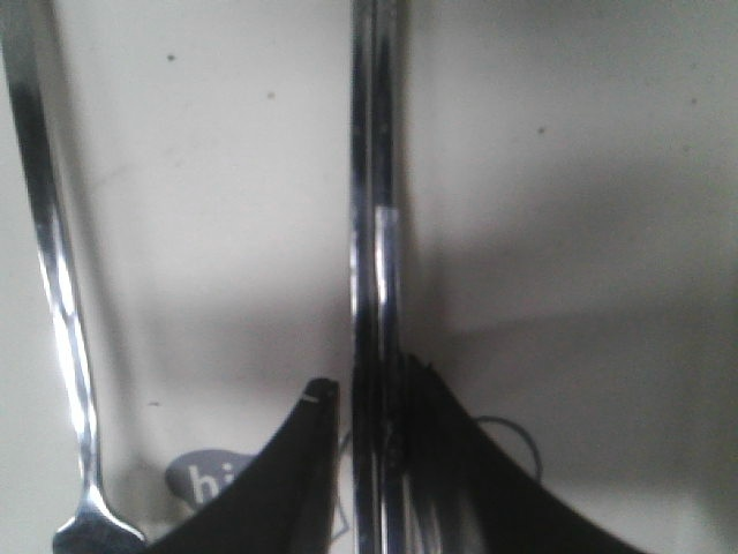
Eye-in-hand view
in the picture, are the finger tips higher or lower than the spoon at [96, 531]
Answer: Higher
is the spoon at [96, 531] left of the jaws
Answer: Yep
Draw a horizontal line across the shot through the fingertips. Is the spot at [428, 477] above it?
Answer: Nope
